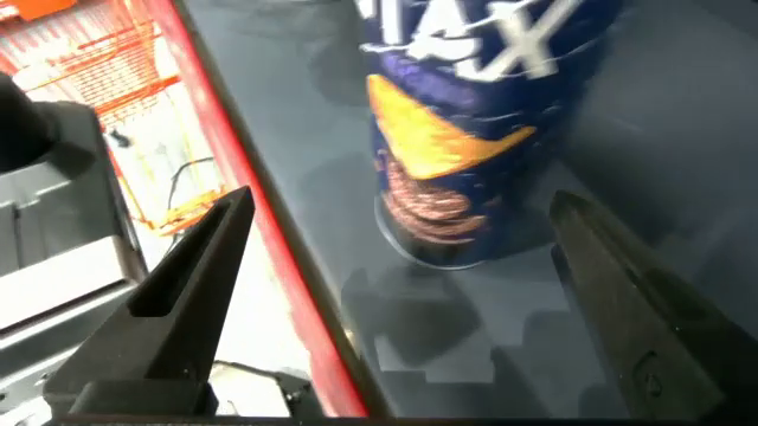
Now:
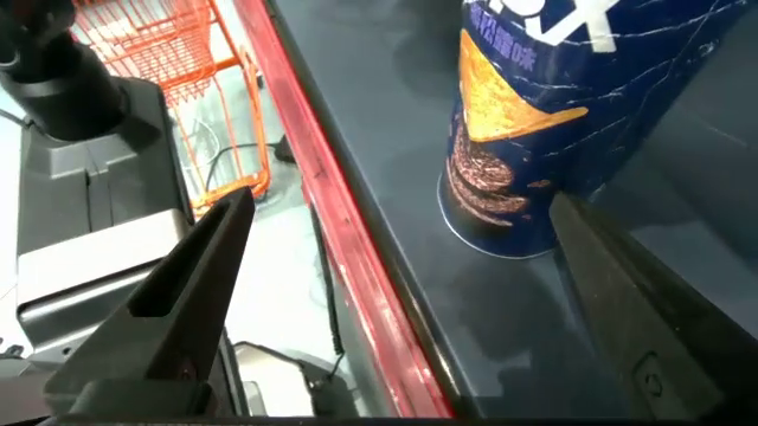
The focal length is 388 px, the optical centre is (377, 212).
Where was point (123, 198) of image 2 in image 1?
[57, 229]
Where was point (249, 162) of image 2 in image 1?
[212, 176]
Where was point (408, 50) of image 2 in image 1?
[326, 61]
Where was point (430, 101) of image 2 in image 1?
[349, 110]
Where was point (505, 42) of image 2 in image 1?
moved
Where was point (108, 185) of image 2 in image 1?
[39, 216]
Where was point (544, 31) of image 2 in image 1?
moved
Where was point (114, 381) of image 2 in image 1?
on the gripper
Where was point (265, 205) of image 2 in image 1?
hidden
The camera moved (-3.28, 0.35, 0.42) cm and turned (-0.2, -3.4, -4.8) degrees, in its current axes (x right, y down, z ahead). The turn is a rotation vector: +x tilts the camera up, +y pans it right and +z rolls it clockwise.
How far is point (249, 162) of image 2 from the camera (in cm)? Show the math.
Same point in image 1: (212, 176)
Lens distortion: small
With the camera's turn undone = (212, 176) rotated by (0.2, 3.4, 4.8) degrees = (242, 163)
Disparity in x = 242 - 249 = -7 px, too small to triangulate
Depth ≈ 141.1 cm
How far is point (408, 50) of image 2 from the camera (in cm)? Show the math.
Same point in image 1: (326, 61)
Lens distortion: small
With the camera's turn undone = (326, 61) rotated by (0.2, 3.4, 4.8) degrees = (362, 57)
Disparity in x = 362 - 408 = -46 px
Pixels from centre = 362 - 377 = -15 px
Depth = (focal length * move right - pixels from centre * move ahead) / disparity = (388 * (-3.28) - (-15) * 0.42) / (-46) = (-1272.64 - (-6.3)) / (-46) = -1266.34 / (-46) = 27.5 cm
